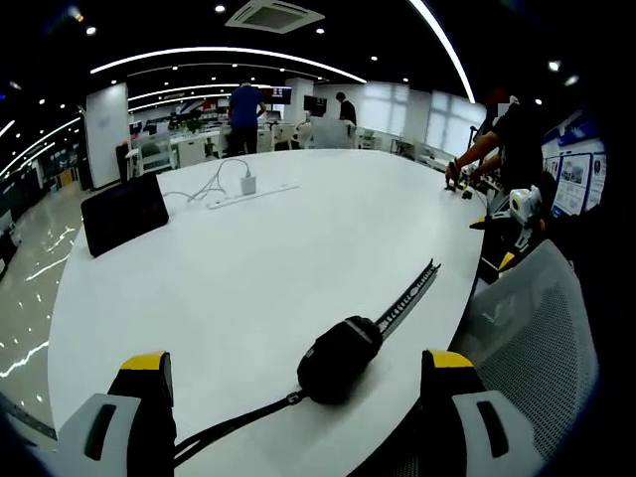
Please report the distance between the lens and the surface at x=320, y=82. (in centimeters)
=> 560.9 cm
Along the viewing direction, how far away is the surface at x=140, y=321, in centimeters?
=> 22.0 cm
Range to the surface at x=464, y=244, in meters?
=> 0.463 m
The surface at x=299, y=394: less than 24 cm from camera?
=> yes
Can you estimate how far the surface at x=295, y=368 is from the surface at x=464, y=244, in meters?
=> 0.530 m
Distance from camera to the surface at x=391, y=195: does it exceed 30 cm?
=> yes
